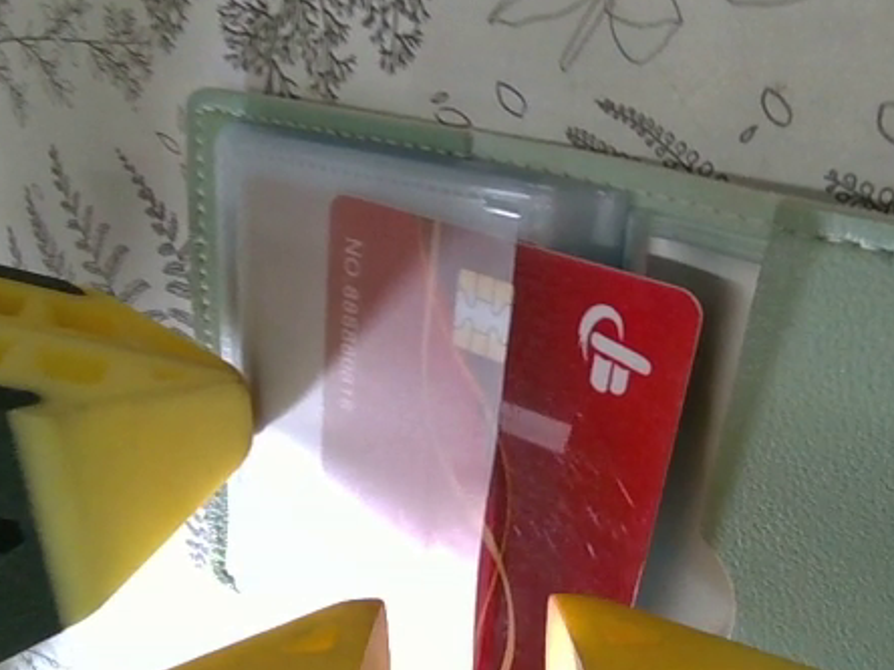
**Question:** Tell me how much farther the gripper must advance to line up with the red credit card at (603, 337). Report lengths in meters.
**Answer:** 0.013 m

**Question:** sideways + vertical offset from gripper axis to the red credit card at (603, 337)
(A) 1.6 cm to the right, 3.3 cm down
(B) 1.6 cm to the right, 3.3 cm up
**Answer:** B

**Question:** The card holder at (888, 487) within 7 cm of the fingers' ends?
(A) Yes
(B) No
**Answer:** A

